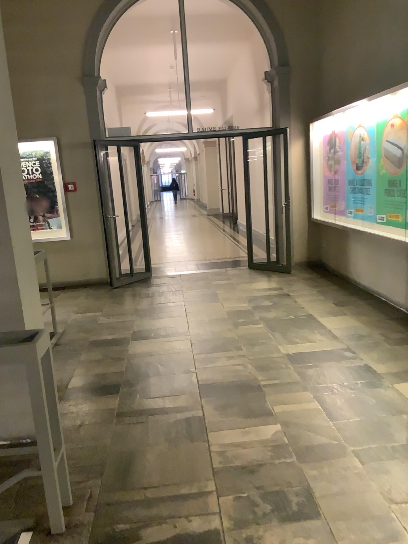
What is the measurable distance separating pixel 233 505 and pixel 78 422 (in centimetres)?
125

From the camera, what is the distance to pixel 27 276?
265cm

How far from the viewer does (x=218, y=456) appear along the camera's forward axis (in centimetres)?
248

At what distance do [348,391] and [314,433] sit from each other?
1.97ft

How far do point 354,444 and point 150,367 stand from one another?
1755mm

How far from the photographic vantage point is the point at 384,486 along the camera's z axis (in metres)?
2.16

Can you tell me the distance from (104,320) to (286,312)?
199cm

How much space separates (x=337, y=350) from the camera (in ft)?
12.5

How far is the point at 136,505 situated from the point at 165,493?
0.51 feet

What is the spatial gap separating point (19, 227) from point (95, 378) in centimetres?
147

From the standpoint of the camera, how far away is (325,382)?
10.7 feet

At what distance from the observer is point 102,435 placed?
9.06 ft

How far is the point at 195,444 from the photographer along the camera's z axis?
2621mm

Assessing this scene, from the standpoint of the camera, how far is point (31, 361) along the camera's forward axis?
2018 mm

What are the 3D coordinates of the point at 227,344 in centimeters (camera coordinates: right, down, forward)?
(22, 71, 411)

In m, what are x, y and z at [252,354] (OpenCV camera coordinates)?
(0.42, 0.75, 3.84)

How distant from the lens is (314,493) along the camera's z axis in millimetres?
2150

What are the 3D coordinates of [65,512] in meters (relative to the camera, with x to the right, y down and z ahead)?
(-0.64, 1.15, 2.13)
